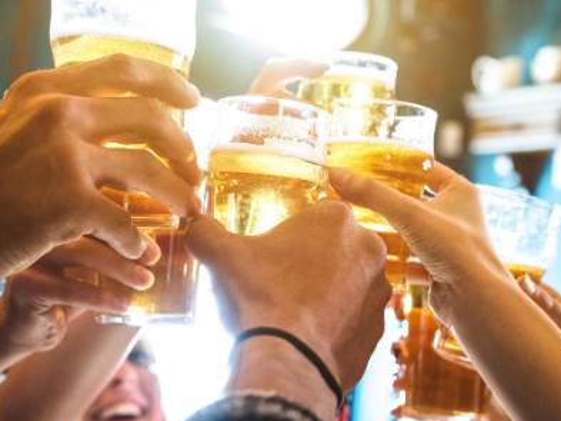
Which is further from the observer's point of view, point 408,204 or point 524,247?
point 524,247

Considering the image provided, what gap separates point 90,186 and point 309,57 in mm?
526

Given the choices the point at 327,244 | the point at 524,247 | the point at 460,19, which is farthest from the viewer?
the point at 460,19

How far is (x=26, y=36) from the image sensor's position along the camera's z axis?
19.5 ft

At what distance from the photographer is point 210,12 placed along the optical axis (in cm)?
664

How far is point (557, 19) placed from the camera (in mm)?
7250

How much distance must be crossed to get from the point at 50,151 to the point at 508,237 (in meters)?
0.71

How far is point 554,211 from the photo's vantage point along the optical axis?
1397 mm

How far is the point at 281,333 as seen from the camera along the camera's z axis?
2.68 feet

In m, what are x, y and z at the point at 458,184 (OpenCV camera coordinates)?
(0.23, -0.03, 1.11)

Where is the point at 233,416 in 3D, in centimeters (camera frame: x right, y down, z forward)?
(-4, 16, 72)

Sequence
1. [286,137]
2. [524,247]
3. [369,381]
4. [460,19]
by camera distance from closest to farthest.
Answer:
[286,137] < [524,247] < [369,381] < [460,19]

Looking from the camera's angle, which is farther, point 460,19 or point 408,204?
point 460,19

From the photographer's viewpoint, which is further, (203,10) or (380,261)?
(203,10)

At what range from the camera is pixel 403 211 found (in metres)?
0.99

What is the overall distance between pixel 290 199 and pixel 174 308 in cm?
23

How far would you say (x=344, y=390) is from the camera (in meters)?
0.86

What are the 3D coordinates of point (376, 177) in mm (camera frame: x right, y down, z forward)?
(131, -45, 1199)

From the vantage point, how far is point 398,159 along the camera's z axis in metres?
1.18

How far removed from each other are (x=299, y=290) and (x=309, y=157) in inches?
10.5

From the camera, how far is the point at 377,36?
737 cm

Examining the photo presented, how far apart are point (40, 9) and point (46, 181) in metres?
5.36

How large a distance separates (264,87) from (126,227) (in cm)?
46
